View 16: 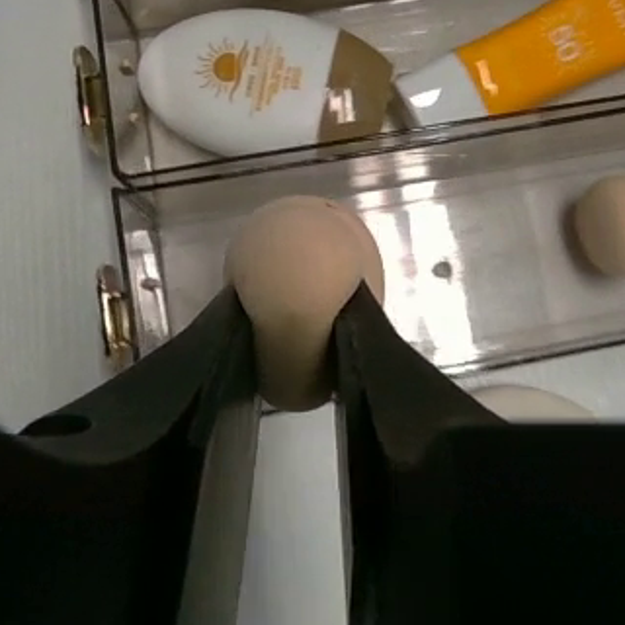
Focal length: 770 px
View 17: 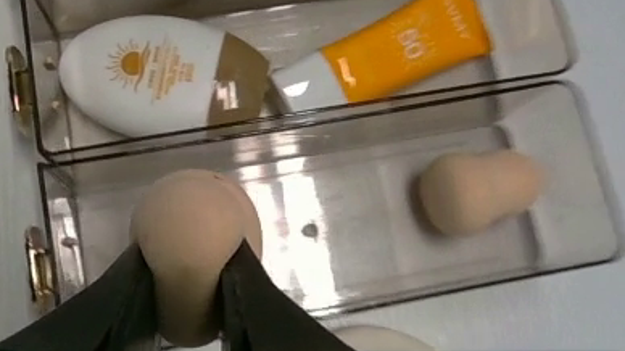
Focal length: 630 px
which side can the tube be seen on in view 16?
right

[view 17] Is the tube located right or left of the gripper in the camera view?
right

